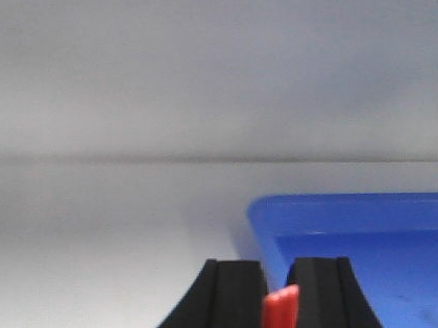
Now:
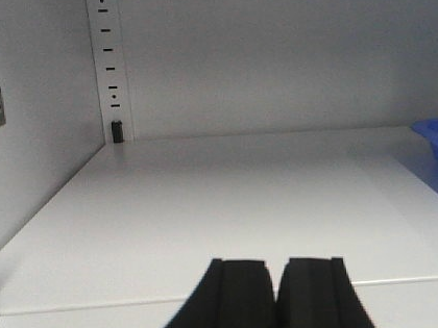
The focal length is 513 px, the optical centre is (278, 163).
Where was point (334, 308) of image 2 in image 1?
on the gripper
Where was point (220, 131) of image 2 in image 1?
[47, 155]
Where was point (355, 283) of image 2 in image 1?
out of view
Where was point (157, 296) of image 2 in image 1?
out of view
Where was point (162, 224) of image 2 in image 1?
out of view
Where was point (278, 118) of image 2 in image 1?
[118, 144]
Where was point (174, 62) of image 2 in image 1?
out of view
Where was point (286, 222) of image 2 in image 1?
out of view
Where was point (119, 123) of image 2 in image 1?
out of view
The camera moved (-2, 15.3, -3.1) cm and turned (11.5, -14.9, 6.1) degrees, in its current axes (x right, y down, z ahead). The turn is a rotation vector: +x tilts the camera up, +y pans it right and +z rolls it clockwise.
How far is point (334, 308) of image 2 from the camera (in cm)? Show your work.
Same point in image 1: it moves with the camera, so can't triangulate
Depth by eye ≈ 9.6 cm
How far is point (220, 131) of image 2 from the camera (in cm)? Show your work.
Same point in image 1: (47, 155)
Lens distortion: small
Corrected for the turn = (47, 155) rotated by (-11.5, 14.9, -6.1) degrees = (196, 273)
Parallax in y = 273 − 131 = 142 px
Pixels from centre = 273 − 163 = 110 px
Depth = (focal length × move down − pixels from centre × move ahead) / parallax = (513 × 15.3 − 110 × (-3.1)) / 142 = (7848.9 − (-341)) / 142 = 8189.9 / 142 = 57.7 cm
